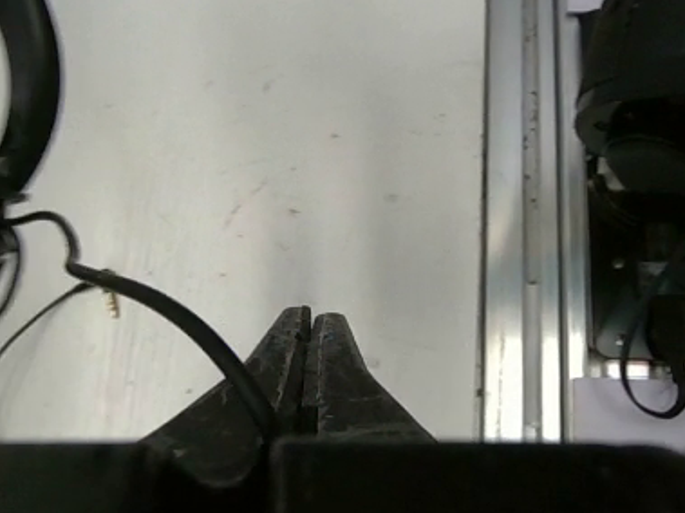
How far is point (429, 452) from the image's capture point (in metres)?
0.035

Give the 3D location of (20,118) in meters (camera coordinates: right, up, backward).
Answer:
(-0.095, 0.041, -0.208)

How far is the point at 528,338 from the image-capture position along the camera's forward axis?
0.385 meters

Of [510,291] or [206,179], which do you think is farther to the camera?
[206,179]

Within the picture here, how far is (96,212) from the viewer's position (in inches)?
16.87

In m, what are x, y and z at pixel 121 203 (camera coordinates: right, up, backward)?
(-0.133, 0.032, -0.427)

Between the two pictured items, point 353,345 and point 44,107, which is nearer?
point 353,345

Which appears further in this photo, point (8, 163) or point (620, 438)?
point (620, 438)

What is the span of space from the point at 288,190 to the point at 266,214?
19 millimetres

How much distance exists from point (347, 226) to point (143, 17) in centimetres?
20.1

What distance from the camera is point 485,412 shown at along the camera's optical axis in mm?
367

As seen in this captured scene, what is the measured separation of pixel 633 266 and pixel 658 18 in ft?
0.484

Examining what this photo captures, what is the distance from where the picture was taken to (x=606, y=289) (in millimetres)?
367

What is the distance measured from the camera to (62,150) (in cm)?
44.3

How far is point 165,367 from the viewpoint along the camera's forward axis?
0.397m

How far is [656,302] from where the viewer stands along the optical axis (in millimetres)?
360

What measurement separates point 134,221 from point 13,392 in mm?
120
